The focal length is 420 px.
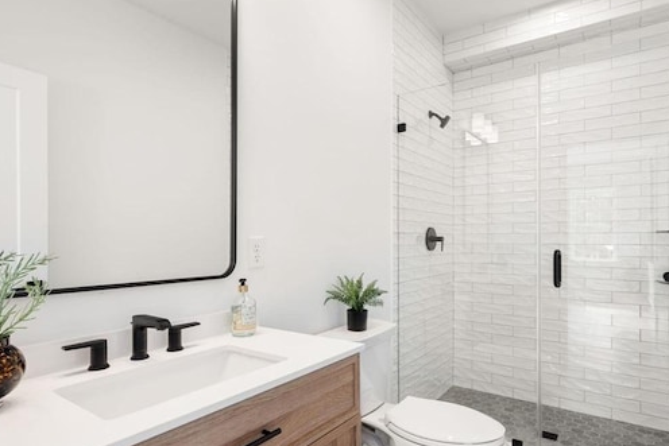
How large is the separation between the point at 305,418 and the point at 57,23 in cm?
116

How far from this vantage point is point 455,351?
2.76 m

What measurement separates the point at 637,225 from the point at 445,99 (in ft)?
4.72

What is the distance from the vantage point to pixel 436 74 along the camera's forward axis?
2.96 metres

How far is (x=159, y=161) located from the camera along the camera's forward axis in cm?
130

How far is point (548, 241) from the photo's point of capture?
2.30 meters

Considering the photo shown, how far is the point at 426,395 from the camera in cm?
259

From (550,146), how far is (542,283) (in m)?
0.78

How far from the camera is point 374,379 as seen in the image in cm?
209

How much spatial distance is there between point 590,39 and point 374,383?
2533mm

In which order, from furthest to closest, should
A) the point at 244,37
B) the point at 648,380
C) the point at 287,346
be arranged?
the point at 648,380, the point at 244,37, the point at 287,346

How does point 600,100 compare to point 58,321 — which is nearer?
point 58,321

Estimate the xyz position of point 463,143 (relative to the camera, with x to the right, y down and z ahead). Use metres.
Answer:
(0.84, -0.51, 2.74)

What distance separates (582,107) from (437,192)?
930mm

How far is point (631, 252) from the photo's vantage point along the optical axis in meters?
2.17

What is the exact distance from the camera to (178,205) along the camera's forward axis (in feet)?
4.41

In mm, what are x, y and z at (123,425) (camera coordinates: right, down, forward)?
(-352, 340, 701)

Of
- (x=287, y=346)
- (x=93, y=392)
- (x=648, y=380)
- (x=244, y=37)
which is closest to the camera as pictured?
(x=93, y=392)

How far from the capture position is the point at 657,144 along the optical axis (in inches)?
85.9

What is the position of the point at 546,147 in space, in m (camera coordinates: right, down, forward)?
(1.21, -0.42, 2.35)

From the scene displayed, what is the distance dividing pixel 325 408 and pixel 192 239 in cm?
67

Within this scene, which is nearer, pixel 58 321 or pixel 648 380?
pixel 58 321

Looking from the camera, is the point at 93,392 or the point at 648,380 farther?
the point at 648,380
